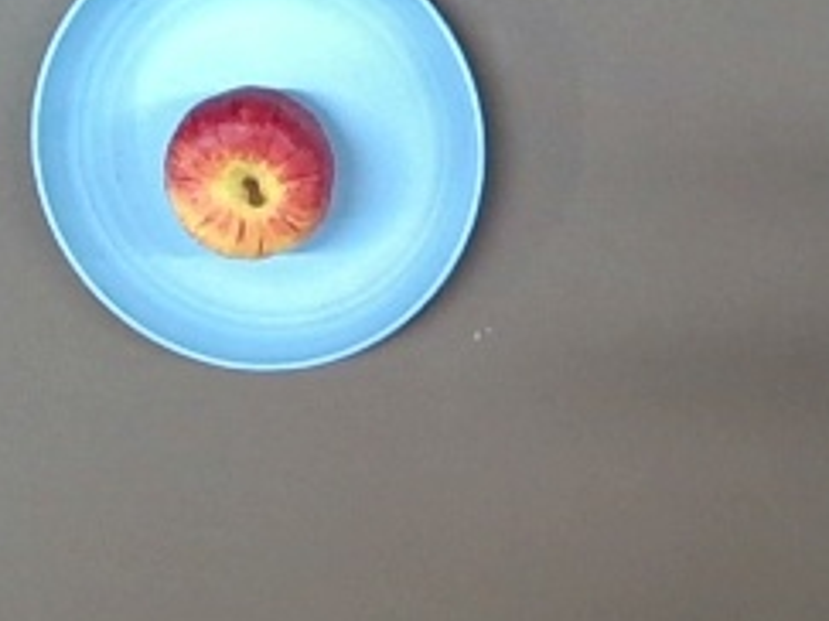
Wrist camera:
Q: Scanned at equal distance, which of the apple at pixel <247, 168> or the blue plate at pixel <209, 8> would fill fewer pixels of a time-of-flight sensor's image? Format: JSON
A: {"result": "the apple"}
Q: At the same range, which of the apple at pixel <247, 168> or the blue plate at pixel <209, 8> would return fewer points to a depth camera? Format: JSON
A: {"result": "the apple"}
